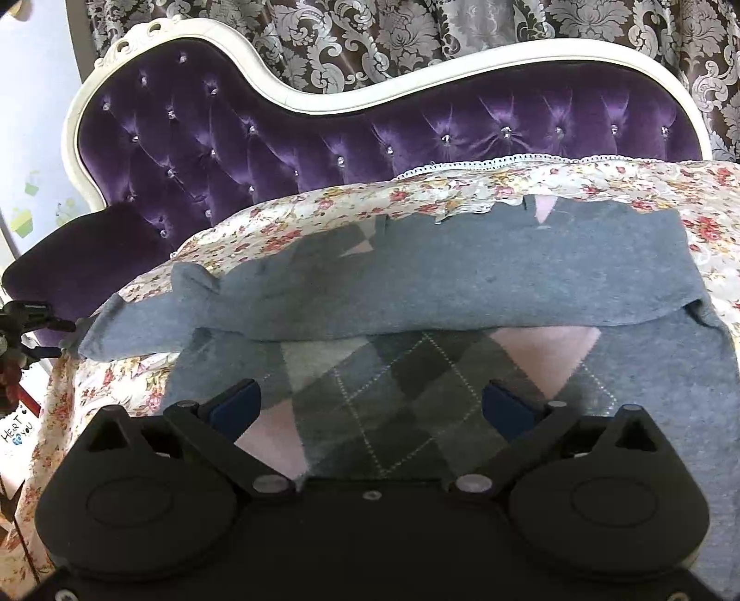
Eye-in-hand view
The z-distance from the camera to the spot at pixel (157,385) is 23.4cm.
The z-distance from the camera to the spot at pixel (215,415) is 9.1cm.
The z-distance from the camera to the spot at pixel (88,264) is 45.5cm.
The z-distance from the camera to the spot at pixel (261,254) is 40.1cm.
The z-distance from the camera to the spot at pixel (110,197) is 52.0cm.
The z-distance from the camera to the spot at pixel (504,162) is 44.3cm.
